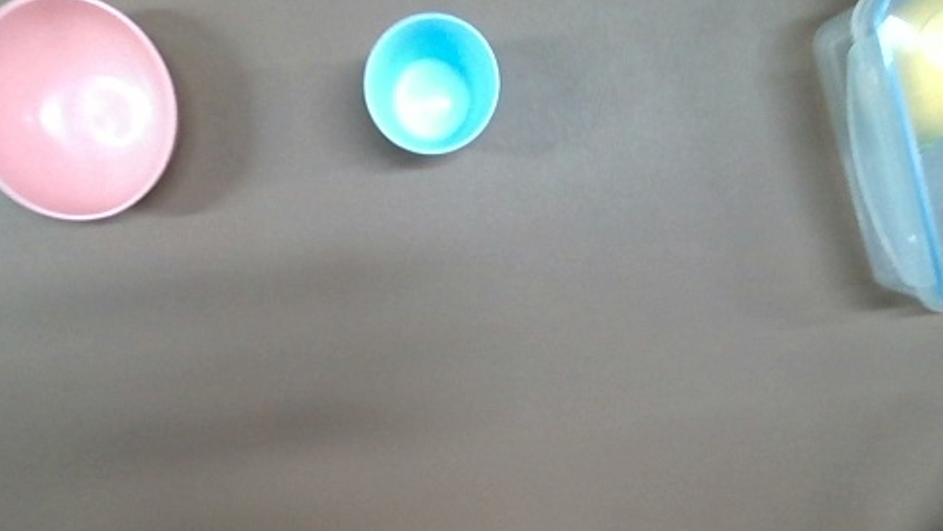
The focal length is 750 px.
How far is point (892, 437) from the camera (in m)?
0.547
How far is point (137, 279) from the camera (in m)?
0.541
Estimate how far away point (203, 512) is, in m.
0.583
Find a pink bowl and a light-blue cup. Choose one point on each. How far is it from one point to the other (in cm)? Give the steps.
Pink bowl: at (68, 104), depth ≈ 50.4 cm
Light-blue cup: at (432, 70), depth ≈ 49.5 cm
Difference in the image plane ≈ 24.8 cm
Depth difference = 50.4 − 49.5 = 0.9 cm
Total distance = √(difference in the image plane² + depth difference²) = √(24.8² + 0.9²) = 24.8 cm
